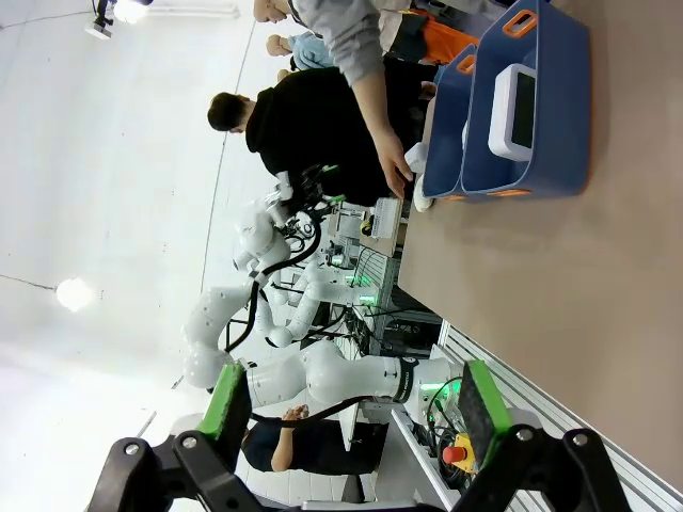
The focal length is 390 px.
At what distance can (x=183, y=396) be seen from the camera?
3.48 meters

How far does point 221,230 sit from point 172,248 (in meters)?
0.60

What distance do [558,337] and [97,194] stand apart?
4.63 metres

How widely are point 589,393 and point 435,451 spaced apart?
0.76 metres

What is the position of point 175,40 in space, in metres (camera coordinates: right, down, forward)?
(-1.995, -2.676, 3.757)

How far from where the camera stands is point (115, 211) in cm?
383.4

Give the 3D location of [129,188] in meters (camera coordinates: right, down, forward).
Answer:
(-2.404, -0.853, 3.840)

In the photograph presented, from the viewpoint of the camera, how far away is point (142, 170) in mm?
3853

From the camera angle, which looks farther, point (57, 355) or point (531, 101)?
point (57, 355)

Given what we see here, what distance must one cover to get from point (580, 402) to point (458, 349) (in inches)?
25.94

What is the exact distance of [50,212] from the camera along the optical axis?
362.9 cm

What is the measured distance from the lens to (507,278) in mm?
563

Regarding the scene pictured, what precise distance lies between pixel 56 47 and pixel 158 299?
11.875ft

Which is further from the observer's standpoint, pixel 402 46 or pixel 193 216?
pixel 193 216

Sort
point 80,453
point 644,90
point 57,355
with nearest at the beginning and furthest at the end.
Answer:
1. point 644,90
2. point 80,453
3. point 57,355

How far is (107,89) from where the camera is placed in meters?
3.63

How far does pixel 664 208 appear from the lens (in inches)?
10.65

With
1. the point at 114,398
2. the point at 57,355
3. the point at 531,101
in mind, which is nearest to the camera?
the point at 531,101

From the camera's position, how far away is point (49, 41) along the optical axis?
10.902 feet

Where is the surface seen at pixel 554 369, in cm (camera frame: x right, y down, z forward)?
(25.7, 12.9, 40.7)

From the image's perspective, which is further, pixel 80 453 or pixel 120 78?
pixel 120 78

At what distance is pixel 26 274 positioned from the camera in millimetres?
3603
